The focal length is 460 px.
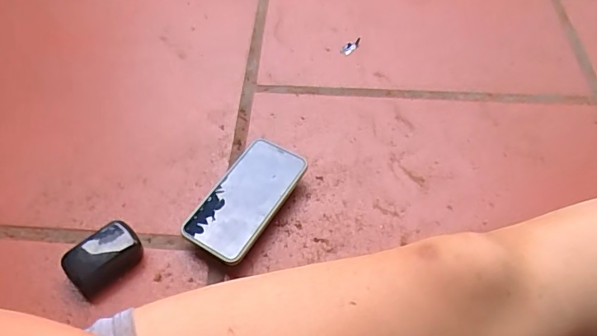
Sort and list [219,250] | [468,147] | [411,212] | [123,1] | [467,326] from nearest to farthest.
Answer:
[467,326]
[219,250]
[411,212]
[468,147]
[123,1]

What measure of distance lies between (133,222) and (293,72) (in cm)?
31.9

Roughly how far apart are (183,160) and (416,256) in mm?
353

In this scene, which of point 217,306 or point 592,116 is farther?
point 592,116

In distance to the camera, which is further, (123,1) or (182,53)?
(123,1)

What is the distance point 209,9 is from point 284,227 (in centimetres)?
42.8

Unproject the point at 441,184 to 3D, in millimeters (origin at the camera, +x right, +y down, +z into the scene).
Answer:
(181, 20, 582)

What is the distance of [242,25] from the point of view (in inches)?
29.67

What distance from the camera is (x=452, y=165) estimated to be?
59.9 cm

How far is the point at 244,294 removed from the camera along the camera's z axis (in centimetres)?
34.1

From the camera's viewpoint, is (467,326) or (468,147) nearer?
(467,326)

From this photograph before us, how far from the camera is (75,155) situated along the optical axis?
578 millimetres

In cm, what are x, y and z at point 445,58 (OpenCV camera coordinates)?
(24.2, -18.0, 75.7)

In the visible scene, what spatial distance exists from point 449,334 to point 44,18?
0.798 m

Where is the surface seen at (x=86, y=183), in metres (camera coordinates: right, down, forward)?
(-0.256, 0.018, 0.554)

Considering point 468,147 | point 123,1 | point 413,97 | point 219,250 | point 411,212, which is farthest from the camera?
point 123,1

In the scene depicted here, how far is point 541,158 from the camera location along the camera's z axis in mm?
610

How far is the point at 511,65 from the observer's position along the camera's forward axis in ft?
2.494

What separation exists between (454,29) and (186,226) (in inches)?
22.36

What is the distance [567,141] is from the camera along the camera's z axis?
2.055 ft

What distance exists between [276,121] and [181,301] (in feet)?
1.091

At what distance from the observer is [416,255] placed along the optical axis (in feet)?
1.075

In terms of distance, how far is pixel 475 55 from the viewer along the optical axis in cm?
76.6
